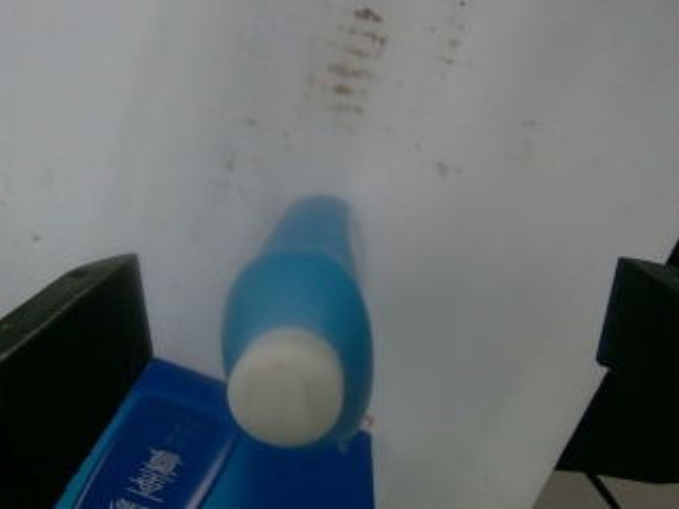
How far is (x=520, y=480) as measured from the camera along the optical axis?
348 mm

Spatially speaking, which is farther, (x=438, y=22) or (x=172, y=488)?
(x=438, y=22)

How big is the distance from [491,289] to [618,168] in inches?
4.31

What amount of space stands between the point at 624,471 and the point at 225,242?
1.474ft

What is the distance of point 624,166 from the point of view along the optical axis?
294 mm

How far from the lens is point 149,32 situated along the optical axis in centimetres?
28.2

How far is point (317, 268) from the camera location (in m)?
0.152

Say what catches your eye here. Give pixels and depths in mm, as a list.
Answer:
- bottle (302, 319): 134 mm
- box (164, 463): 242 mm

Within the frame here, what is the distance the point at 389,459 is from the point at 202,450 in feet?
0.492

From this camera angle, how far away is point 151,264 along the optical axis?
0.316 meters

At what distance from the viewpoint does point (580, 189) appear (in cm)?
29.8

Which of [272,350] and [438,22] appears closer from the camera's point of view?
[272,350]

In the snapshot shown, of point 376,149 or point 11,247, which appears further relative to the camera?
point 11,247

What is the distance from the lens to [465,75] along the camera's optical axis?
284 mm

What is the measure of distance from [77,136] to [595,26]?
13.09 inches

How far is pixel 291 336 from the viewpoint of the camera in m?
0.128

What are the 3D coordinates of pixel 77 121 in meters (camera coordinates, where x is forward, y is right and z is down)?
(0.296, -0.173, -0.088)

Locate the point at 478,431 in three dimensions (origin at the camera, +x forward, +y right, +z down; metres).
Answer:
(0.339, 0.102, 0.130)
